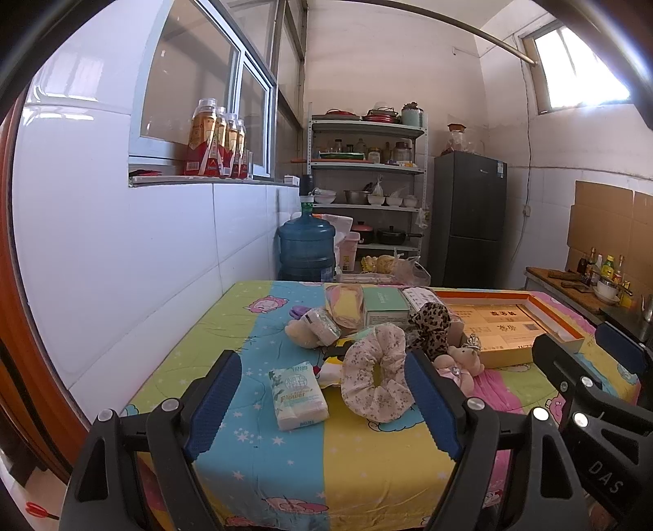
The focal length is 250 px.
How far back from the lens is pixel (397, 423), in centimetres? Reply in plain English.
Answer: Pixel (397, 423) is at a depth of 23.6cm.
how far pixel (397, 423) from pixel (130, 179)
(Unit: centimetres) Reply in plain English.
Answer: Straight-line distance, pixel (397, 423) to pixel (130, 179): 44.8cm.
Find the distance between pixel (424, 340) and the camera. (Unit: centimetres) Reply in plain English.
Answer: Measured from the camera, pixel (424, 340) is 31.3cm away.
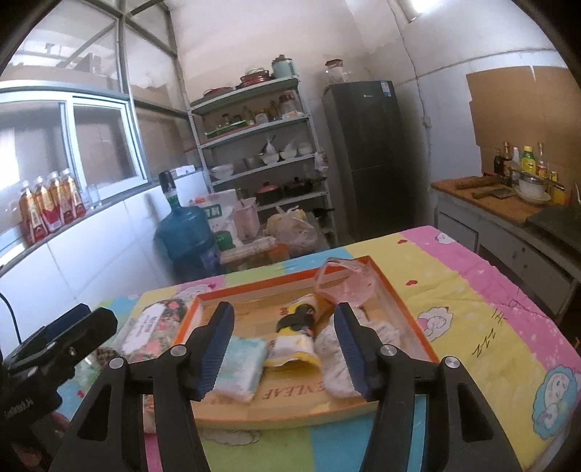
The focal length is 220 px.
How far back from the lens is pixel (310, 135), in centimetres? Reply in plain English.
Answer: Pixel (310, 135) is at a depth of 187.0cm.
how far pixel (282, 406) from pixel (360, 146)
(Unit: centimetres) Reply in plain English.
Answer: Straight-line distance, pixel (282, 406) to pixel (360, 146): 178.9cm.
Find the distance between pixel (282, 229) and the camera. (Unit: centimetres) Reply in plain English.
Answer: Measured from the camera, pixel (282, 229) is 112.6cm away.
